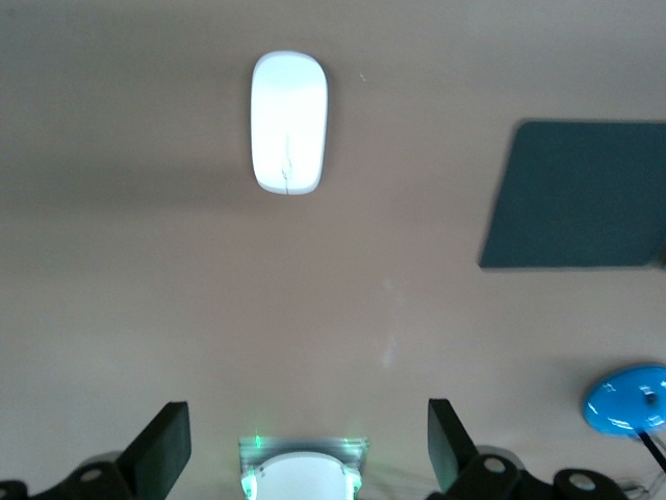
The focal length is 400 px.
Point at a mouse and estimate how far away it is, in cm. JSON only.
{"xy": [289, 85], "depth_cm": 31.6}
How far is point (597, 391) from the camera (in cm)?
57.0
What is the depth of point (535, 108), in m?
0.346
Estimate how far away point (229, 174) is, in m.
0.363
